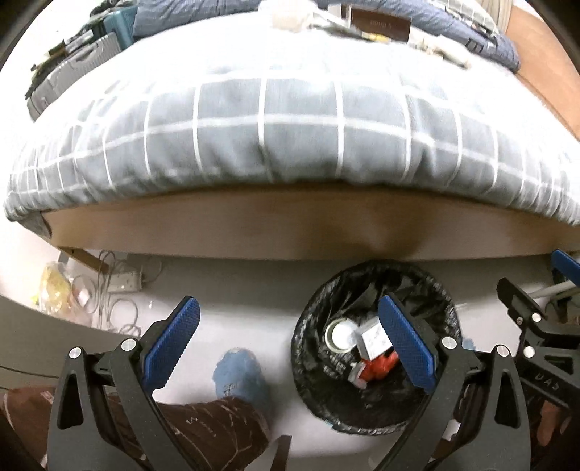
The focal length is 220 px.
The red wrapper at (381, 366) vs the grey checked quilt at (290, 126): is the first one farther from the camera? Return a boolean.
True
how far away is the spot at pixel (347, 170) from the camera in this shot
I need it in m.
0.136 m
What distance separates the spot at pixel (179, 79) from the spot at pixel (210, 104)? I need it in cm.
4.9 cm
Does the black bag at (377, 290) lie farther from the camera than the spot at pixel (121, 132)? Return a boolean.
True
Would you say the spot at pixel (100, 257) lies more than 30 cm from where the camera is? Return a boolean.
True
